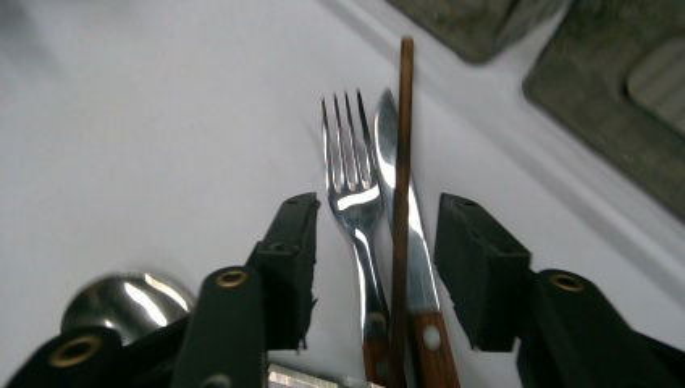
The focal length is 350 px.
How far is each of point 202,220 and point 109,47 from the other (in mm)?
134

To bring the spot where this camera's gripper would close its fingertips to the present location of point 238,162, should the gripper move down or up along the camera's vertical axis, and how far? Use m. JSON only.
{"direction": "up", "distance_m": 0.022}

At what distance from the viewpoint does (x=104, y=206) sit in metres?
0.16

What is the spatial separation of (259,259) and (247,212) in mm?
92

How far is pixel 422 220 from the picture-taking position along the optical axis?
0.493 feet

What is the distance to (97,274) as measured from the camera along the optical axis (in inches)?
5.93

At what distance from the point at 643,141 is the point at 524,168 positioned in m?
0.04

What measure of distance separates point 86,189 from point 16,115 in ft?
0.23

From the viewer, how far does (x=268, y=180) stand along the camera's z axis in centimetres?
16.5

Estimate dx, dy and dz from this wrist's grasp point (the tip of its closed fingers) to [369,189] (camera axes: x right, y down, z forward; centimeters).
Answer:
(0.3, -0.8, 4.5)

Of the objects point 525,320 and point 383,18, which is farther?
point 383,18

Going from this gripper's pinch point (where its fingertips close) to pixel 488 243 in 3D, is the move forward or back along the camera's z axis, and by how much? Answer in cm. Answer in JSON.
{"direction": "back", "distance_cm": 4.1}

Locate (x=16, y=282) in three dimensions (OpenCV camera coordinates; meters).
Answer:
(-0.141, 0.038, 0.151)

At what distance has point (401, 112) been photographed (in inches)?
6.77

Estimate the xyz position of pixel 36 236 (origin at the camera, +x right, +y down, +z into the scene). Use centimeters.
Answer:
(-14.0, 2.0, 15.9)

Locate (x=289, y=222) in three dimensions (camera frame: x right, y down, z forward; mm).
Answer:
(-12, 7, 83)

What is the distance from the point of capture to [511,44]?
18.7 cm

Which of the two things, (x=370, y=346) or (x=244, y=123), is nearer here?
(x=370, y=346)

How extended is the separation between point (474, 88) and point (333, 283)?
12.1 cm

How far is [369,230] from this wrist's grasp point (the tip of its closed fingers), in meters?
0.04

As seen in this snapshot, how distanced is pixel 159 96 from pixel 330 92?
93mm

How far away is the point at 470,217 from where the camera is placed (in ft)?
0.27

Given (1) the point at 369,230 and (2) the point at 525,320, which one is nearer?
(2) the point at 525,320

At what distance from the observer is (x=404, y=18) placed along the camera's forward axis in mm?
202

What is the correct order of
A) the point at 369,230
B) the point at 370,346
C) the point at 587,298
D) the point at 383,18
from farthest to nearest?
the point at 383,18, the point at 369,230, the point at 370,346, the point at 587,298

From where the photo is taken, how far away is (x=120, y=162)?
6.83 inches

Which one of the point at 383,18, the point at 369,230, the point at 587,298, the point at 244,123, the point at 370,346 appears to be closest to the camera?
the point at 587,298
